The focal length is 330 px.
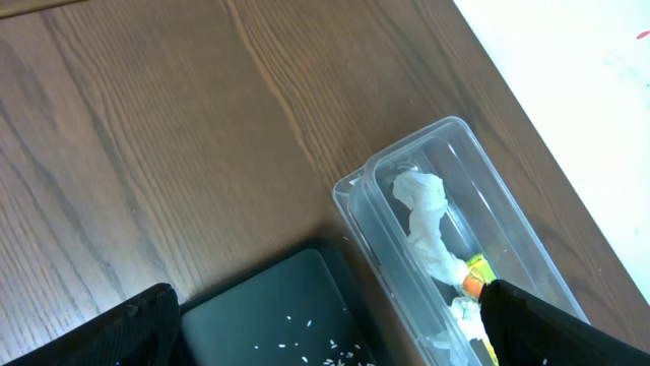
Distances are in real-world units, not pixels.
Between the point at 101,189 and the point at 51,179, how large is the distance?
46 millimetres

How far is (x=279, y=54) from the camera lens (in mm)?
431

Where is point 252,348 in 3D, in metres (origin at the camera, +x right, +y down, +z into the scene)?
(-0.076, 0.166, 0.331)

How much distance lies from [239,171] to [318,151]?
0.323 ft

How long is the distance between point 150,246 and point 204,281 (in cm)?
6.5

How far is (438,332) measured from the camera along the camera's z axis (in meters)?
0.362

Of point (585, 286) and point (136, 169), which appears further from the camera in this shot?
point (585, 286)

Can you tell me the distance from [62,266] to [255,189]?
196 mm

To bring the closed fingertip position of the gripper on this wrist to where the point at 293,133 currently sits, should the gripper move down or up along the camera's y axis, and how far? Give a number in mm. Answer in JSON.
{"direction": "up", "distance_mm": 95}

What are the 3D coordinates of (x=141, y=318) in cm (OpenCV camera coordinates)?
(-4.6, 3.3, 8.1)

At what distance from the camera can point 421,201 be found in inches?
15.42

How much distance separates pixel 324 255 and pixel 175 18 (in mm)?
342

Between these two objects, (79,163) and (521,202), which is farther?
(521,202)

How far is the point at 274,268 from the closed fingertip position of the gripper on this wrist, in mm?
272

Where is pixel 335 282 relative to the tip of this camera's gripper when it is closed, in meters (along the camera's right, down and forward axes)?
(0.010, 0.076, 0.274)

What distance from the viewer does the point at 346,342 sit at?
35.7 cm

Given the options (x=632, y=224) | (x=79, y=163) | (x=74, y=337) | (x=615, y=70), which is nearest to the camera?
(x=74, y=337)

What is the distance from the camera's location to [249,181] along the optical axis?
37.7 cm

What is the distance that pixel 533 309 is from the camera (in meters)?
0.072

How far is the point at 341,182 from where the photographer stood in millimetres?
404

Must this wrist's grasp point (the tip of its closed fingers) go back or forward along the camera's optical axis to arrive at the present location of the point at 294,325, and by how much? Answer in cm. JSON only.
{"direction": "forward", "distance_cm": 25.1}

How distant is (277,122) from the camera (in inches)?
15.94

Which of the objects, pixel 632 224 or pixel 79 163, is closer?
pixel 79 163

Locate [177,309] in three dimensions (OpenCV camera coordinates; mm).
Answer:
(-46, 38, 100)

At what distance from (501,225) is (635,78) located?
0.754 feet

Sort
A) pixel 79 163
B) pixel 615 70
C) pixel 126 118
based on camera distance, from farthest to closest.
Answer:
pixel 615 70 > pixel 126 118 > pixel 79 163

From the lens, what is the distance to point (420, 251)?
385mm
